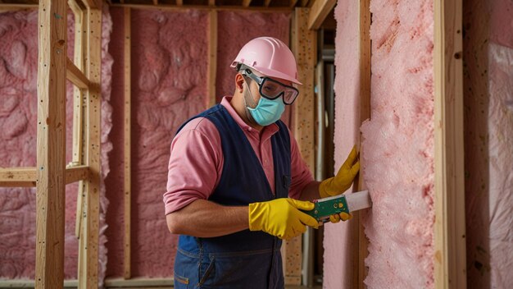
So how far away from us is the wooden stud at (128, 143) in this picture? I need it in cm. 365cm.
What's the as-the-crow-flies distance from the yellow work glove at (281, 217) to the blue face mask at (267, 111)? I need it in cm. 44cm.
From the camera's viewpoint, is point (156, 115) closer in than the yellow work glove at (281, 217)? No.
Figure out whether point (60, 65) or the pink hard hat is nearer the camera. The pink hard hat.
